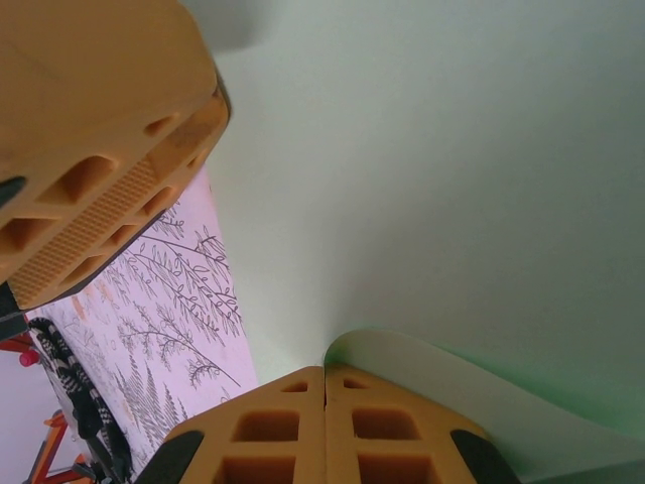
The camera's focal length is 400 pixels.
1. If you measured straight from point column 166, row 372 to point column 418, row 225 with a ruler, what would you get in m?
0.162
2. between point column 418, row 225 and point column 240, row 236 which is further from camera
point column 240, row 236
3. Give an estimate of the distance between point column 240, row 236 and point column 240, row 441. In m, please.
0.049
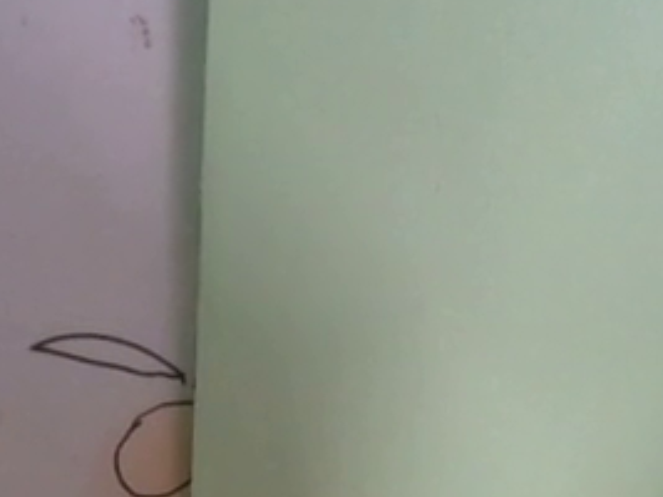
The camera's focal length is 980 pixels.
4. If you measured straight from point column 415, row 247 to point column 217, row 175 with a ruler, what would you get in m?
0.020
5. between point column 217, row 175 and point column 497, row 356 which is further from camera
point column 497, row 356
6. Give an estimate of the distance between point column 224, row 93 and point column 420, row 157. In m, please.
0.019
